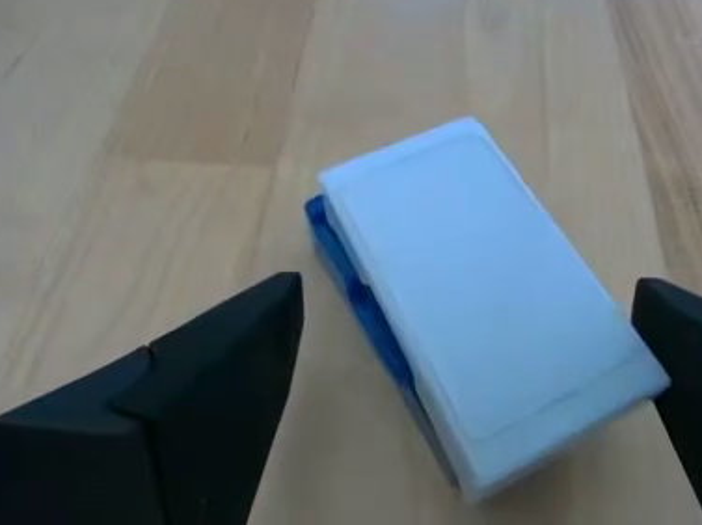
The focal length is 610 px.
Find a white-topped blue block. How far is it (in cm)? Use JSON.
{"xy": [479, 293], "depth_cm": 10.0}
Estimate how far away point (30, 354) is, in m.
0.125
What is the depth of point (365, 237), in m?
0.107
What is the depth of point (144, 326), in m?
0.129
